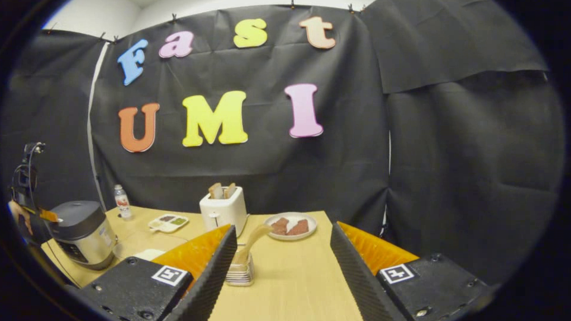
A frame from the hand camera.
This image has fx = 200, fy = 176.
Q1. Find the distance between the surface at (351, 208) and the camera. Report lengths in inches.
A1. about 38.5 inches

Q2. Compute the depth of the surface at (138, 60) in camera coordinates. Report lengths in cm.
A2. about 81.5 centimetres

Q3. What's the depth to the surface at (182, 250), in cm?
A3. about 9.7 centimetres

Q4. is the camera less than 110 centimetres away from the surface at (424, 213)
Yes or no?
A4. yes

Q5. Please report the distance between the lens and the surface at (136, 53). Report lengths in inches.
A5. about 31.6 inches

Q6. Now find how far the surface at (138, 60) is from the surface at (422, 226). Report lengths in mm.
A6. about 2020 millimetres

